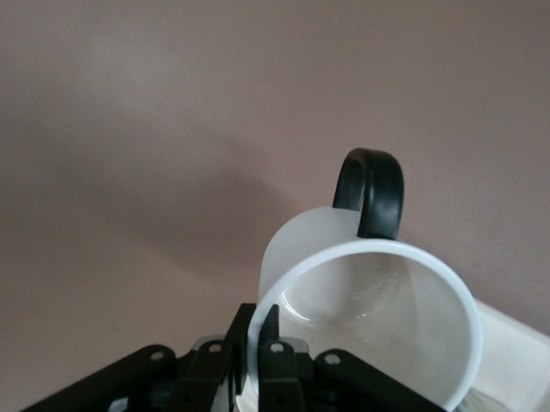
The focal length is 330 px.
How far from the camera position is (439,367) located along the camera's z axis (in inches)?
5.91

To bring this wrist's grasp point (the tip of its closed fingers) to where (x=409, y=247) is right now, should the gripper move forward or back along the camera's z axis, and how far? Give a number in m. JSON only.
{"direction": "back", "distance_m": 0.038}

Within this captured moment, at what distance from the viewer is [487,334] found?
1.138 ft

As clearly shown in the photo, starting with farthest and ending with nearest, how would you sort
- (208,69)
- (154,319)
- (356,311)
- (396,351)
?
1. (154,319)
2. (208,69)
3. (356,311)
4. (396,351)

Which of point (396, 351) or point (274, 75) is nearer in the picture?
point (396, 351)

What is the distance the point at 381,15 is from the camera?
317 mm

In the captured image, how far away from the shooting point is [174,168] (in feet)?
1.077

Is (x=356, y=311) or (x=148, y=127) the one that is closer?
(x=356, y=311)

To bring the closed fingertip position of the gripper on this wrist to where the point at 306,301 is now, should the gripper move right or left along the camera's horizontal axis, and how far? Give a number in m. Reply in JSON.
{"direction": "right", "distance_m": 0.028}

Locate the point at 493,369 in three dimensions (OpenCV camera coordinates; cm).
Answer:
(22.9, 17.0, 35.0)

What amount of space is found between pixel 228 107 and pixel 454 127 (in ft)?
0.734

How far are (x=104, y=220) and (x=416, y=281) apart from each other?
0.968ft

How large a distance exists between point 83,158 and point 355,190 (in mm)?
285

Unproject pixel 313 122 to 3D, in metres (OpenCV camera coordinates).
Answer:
(0.035, -0.085, 0.326)

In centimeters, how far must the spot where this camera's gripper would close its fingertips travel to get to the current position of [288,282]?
5.1

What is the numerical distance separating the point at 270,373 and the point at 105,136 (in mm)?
306

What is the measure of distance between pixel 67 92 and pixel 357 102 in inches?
11.09

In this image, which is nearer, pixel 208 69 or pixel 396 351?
pixel 396 351

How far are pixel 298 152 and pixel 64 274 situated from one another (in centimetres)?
26.7

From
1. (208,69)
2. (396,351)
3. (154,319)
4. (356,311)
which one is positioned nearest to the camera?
(396,351)

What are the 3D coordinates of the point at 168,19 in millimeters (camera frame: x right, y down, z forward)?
(-105, -182, 315)

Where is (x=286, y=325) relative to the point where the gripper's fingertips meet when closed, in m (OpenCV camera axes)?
(0.016, 0.008, 0.036)

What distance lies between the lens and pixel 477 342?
137mm

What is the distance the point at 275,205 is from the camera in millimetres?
333

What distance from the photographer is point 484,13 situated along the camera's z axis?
31.8 centimetres

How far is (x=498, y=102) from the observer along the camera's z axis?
0.326 m

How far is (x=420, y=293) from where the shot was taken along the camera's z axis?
16.7 cm
